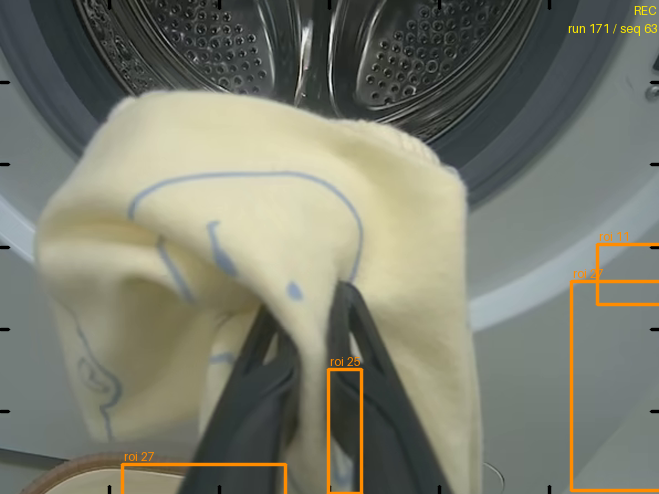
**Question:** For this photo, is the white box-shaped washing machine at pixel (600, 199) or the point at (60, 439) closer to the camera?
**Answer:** the white box-shaped washing machine at pixel (600, 199)

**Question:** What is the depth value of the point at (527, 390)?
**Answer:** 40.6 cm

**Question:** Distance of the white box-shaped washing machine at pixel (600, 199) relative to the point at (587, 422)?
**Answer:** 20.0 cm

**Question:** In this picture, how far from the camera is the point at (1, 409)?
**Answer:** 42.2 cm

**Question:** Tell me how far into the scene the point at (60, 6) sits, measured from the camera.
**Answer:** 30.9 cm

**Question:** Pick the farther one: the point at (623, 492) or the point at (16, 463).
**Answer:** the point at (623, 492)

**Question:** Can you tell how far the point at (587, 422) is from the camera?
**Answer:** 43.0 cm

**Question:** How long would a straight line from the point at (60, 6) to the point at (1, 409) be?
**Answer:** 30.9 cm

